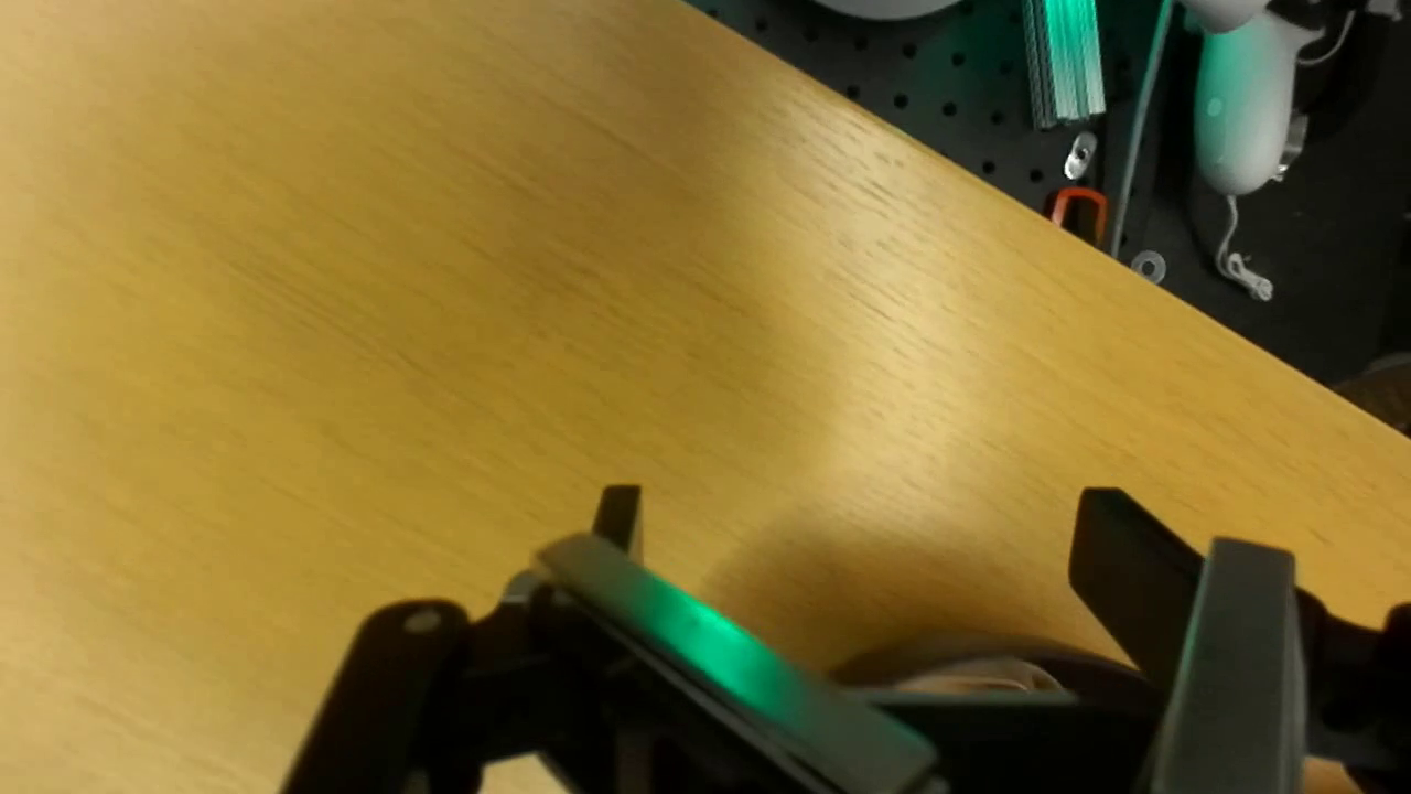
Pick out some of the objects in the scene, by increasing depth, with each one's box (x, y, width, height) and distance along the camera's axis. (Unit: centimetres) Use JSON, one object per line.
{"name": "white game controller", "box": [1195, 11, 127, 185], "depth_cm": 38.6}
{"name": "small metal part", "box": [1023, 0, 84, 129], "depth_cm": 40.4}
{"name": "orange plastic clip", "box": [1049, 186, 59, 61], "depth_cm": 42.3}
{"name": "small metal part", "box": [1064, 131, 34, 50], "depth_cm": 42.3}
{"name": "small metal part", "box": [1273, 112, 35, 70], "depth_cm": 43.4}
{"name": "small metal part", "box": [1217, 253, 56, 49], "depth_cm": 44.0}
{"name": "small metal part", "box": [1130, 250, 37, 35], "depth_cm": 44.1}

